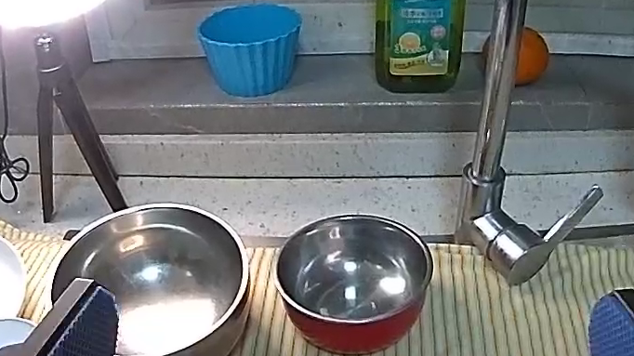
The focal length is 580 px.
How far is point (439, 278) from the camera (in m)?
0.45
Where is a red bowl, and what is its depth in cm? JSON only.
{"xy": [354, 278], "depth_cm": 43.0}
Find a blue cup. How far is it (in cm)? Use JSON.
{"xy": [266, 59], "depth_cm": 57.6}
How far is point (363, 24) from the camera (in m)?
0.67
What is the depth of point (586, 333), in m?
0.39
